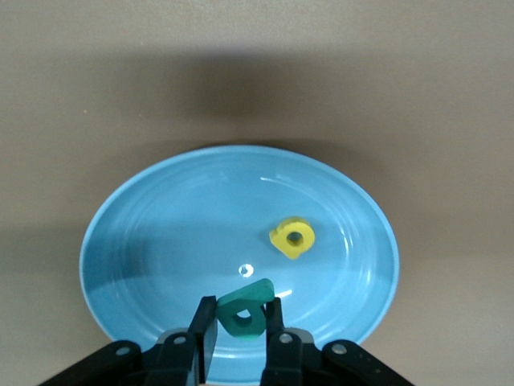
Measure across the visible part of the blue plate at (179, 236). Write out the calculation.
Actual span ~ 18.1 cm
Edges: (82, 249), (396, 244)
Apparent span = sqrt((396 - 82)**2 + (249 - 244)**2) = 314 px
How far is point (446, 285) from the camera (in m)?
0.241
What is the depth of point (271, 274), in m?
0.219
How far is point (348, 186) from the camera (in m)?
0.167
